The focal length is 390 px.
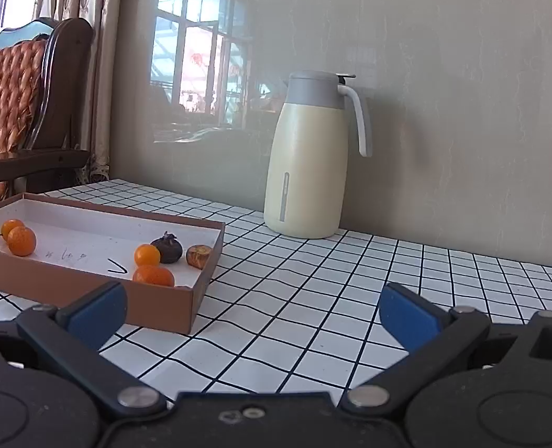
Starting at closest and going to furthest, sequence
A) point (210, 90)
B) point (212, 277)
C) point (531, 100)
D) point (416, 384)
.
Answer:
1. point (416, 384)
2. point (212, 277)
3. point (531, 100)
4. point (210, 90)

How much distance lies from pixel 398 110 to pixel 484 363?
2.237 feet

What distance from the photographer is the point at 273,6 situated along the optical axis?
734mm

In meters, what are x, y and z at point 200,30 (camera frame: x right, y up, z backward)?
(-0.171, 0.442, -0.808)

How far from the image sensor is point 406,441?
0.163 ft

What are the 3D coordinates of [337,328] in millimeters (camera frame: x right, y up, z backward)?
(64, -109, -395)

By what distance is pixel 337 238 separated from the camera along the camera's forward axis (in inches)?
26.65

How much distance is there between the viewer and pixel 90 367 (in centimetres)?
6.4

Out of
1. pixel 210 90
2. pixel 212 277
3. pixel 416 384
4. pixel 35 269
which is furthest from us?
pixel 210 90

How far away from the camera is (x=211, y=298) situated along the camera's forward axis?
430 millimetres

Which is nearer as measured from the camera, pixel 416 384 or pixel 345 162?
pixel 416 384

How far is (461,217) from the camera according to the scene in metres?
0.684

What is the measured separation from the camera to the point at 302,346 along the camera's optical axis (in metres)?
0.356

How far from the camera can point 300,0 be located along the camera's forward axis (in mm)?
710

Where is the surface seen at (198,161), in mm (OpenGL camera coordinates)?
(-177, 142, -877)

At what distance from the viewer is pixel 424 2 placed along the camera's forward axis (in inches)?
24.45

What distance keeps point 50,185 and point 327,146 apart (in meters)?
0.660

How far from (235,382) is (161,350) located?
0.241 ft

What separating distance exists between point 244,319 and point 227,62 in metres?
0.613

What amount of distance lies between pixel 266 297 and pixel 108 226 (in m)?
0.266

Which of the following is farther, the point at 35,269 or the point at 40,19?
the point at 40,19

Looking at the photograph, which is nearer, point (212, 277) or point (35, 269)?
point (35, 269)

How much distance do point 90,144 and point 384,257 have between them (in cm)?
77.3
